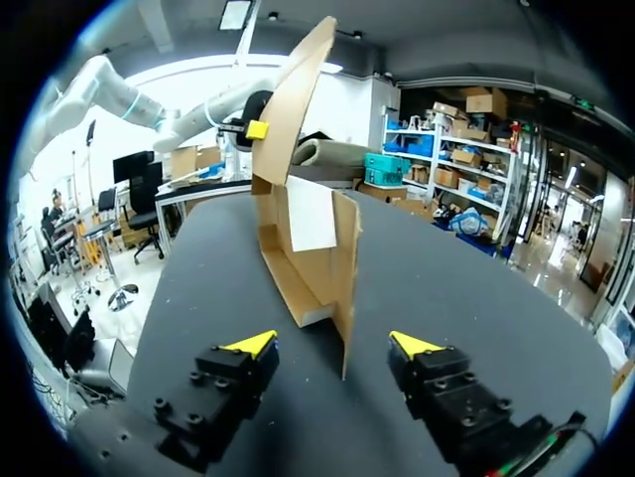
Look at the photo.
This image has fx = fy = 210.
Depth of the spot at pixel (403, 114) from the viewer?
That's 3.189 m.
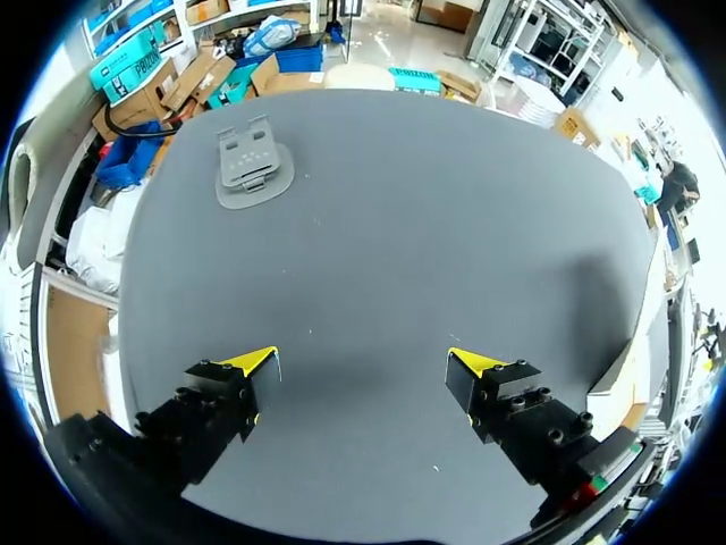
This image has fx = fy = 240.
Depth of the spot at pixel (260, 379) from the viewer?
That's 0.081 m.
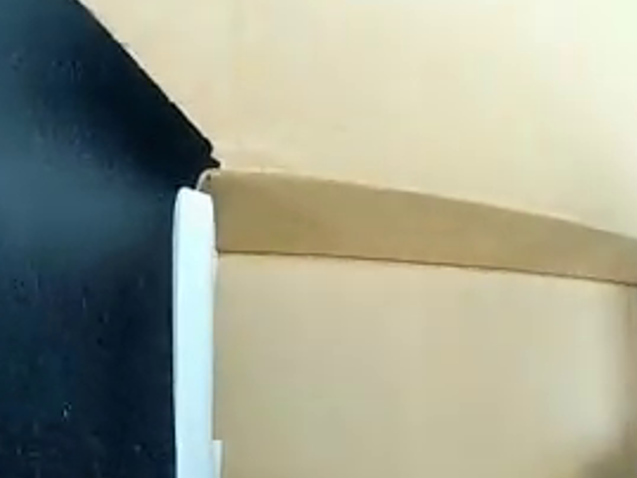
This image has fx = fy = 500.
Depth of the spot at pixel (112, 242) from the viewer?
That's 0.111 m.
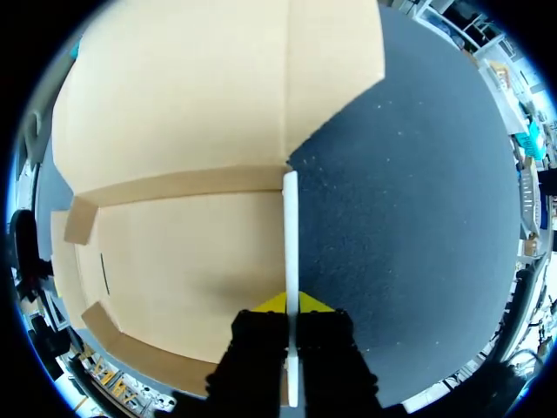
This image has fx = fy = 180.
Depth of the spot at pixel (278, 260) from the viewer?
That's 0.110 m.
